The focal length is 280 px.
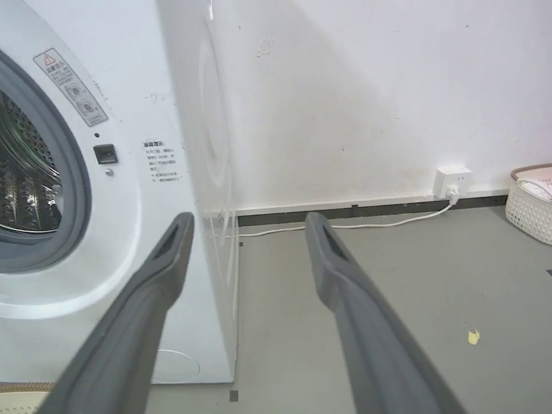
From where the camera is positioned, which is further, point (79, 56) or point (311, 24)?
point (311, 24)

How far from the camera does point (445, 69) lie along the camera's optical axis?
2.586ft

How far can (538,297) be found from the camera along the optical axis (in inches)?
27.42

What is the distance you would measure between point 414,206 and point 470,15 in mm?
535

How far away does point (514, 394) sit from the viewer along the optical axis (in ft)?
1.714

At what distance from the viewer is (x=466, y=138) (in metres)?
0.890

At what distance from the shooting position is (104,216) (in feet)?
1.096

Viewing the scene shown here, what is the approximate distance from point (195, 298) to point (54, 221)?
350mm

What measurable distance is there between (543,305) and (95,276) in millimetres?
919

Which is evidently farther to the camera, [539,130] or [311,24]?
[539,130]

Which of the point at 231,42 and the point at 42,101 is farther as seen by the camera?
the point at 231,42

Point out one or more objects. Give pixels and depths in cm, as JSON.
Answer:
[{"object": "wall socket", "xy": [452, 178], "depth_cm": 92.1}, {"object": "yellow scrap", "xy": [473, 337], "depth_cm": 62.1}]

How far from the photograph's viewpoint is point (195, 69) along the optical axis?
0.356 m

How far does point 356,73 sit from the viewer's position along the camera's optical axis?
77.0 cm

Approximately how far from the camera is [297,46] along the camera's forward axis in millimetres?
724

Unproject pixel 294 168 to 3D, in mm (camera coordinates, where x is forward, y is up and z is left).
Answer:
(888, 124, -55)

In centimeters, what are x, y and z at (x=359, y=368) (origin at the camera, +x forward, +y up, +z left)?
(6.7, -3.7, -1.9)

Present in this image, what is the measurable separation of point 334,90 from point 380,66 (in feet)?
0.419
